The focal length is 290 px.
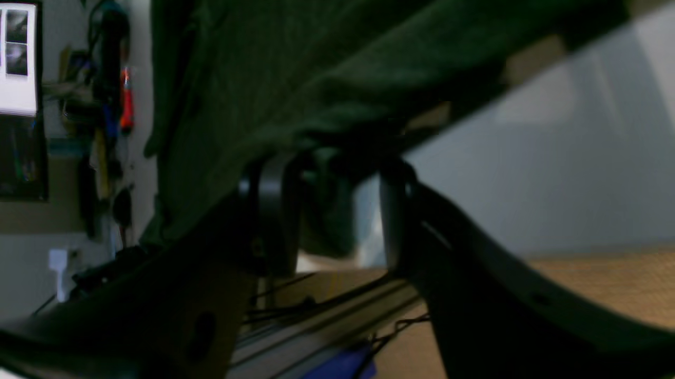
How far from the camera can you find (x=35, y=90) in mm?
727

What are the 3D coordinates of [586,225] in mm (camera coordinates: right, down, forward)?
(73, 10, 84)

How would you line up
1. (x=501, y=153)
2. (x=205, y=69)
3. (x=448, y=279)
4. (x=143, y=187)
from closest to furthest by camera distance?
1. (x=448, y=279)
2. (x=501, y=153)
3. (x=205, y=69)
4. (x=143, y=187)

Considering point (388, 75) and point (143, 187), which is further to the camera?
point (143, 187)

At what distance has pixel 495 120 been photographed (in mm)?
100

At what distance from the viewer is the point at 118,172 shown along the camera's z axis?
75.7 cm

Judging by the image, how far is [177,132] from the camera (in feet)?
1.07

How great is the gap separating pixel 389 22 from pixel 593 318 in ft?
0.40

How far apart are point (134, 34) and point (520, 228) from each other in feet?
2.51

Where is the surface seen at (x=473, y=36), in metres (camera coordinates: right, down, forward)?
(0.047, -0.053, 0.099)

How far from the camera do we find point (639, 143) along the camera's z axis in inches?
2.96

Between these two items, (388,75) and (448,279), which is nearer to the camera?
(448,279)

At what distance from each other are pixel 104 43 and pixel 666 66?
827mm

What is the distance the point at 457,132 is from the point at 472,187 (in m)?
0.02

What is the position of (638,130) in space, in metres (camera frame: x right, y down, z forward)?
(0.080, -0.016, 0.075)

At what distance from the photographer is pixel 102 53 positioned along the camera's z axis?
0.61 metres

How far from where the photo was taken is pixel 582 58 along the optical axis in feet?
0.27

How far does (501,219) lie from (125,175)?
0.84m

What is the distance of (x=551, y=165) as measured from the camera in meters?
0.09

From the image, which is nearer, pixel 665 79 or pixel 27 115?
pixel 665 79

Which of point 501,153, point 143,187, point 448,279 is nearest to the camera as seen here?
point 448,279

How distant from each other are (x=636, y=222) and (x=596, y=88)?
3.9 centimetres

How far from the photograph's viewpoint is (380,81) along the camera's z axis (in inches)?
4.57
